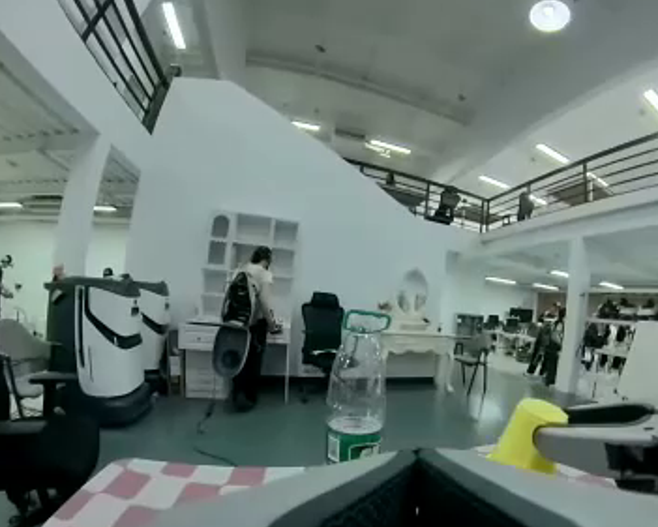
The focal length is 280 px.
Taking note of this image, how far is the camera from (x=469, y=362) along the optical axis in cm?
308.8

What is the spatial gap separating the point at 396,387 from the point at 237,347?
2057 millimetres

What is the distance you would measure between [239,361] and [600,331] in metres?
4.512

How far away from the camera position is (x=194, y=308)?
3114 mm

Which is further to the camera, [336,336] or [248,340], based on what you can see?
[336,336]

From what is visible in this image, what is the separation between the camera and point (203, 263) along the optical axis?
3132mm

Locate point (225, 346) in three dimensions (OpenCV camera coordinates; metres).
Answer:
(-0.907, 0.679, 2.435)

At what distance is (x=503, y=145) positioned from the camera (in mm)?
5244

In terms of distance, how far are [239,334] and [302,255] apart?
1.247 metres

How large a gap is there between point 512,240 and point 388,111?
451.8 centimetres

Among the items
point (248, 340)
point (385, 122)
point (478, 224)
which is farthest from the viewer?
point (385, 122)

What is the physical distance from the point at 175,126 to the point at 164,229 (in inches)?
50.21

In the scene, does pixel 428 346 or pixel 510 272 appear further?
pixel 510 272

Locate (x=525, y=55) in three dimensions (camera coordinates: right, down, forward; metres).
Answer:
(3.171, -3.979, 3.839)

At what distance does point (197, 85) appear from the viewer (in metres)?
3.474

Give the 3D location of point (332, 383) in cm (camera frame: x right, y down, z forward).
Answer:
(0.0, 16.7, 38.2)

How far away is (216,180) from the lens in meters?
3.340

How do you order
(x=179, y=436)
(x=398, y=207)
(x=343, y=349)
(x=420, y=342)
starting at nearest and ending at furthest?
(x=343, y=349), (x=179, y=436), (x=420, y=342), (x=398, y=207)

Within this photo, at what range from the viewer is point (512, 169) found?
22.963ft

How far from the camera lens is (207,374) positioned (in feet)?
8.778

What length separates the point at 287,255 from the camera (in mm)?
3278

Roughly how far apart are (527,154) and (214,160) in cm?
704.0

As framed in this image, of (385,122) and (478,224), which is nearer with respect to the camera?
(478,224)
